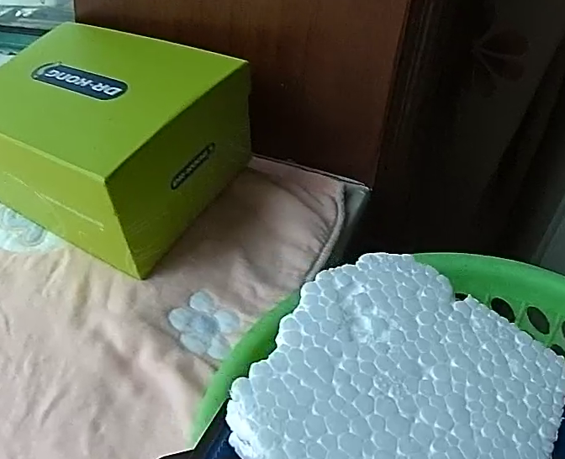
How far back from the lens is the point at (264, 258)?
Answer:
about 34 cm
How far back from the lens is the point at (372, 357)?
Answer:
about 10 cm
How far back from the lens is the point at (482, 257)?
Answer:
about 29 cm
